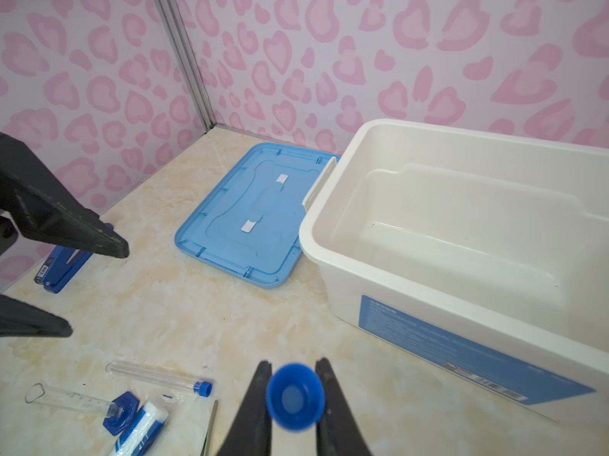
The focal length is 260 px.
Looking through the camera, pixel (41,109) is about 47.8 cm away.
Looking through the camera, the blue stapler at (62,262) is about 44.2 cm away.
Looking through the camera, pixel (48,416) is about 32.0 cm away.
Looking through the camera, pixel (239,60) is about 61.3 cm away.
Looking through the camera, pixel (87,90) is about 53.0 cm away.
